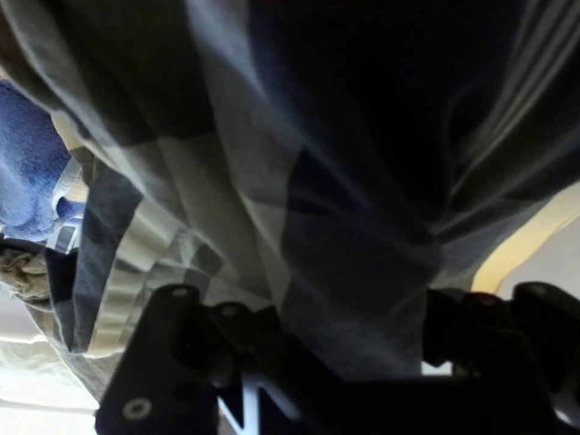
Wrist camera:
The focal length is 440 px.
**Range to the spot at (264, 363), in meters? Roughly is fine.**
0.10 meters.

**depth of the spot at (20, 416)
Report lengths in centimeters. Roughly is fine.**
116 centimeters.

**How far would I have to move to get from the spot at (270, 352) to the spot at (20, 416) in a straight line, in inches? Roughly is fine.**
54 inches.

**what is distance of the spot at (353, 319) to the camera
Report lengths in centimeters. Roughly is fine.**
10 centimeters.

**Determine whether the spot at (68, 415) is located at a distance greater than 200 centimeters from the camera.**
No.

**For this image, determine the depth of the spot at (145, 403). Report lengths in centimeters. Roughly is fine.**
8 centimeters.

